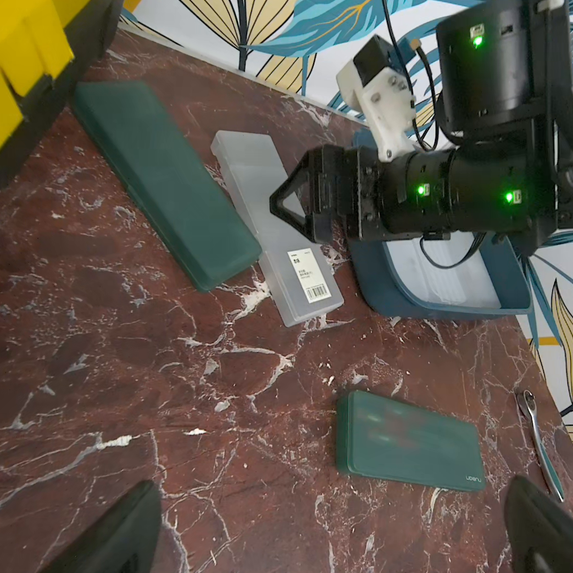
**Question:** Measure the width of the green case located at column 125, row 118 from the image.
**Answer:** Around 0.073 m across.

**Question:** How far does the green case located at column 125, row 118 extend at its longest?
**Answer:** It's about 0.197 m long.

**Question:** Tell me the distance from the camera to the green case located at column 125, row 118.
**Answer:** Around 0.327 m.

